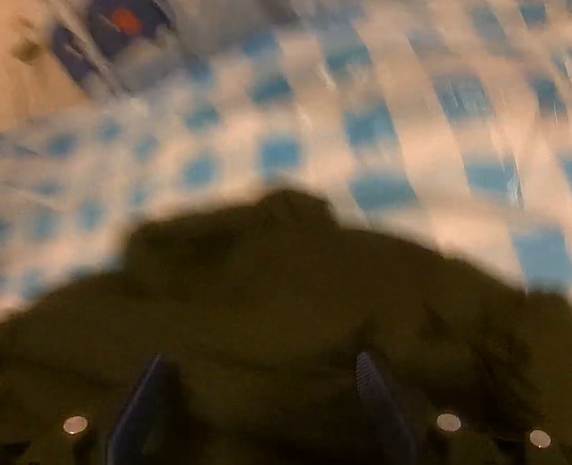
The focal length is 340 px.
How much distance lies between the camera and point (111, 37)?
638mm

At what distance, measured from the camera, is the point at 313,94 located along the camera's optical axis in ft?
1.389

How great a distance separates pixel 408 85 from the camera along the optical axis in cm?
35.7

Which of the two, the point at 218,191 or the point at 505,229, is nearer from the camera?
the point at 505,229

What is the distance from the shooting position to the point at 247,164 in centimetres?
41.5

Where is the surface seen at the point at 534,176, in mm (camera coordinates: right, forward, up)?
(235, 255, 61)

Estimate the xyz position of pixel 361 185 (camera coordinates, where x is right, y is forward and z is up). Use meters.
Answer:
(0.075, 0.329, 0.047)

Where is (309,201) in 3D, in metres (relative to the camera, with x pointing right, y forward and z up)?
(0.021, 0.299, 0.027)

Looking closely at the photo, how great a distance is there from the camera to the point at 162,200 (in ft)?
1.440

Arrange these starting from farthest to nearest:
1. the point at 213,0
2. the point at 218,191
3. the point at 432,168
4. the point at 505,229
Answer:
1. the point at 213,0
2. the point at 218,191
3. the point at 432,168
4. the point at 505,229

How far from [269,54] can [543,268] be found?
45.4cm

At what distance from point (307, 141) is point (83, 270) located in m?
0.354

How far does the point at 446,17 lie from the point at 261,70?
1.057 ft

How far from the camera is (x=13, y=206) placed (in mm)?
486

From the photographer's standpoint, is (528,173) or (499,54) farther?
(499,54)

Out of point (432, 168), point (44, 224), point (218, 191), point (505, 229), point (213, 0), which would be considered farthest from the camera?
point (213, 0)

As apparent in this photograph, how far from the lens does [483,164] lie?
27.7 centimetres

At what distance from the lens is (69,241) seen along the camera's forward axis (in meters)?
0.479

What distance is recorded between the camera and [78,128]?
0.574 m

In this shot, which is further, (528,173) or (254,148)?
(254,148)

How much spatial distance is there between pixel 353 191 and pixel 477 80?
0.683 ft

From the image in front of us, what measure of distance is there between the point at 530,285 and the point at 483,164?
5.45 inches

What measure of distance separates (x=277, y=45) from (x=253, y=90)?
3.66 inches
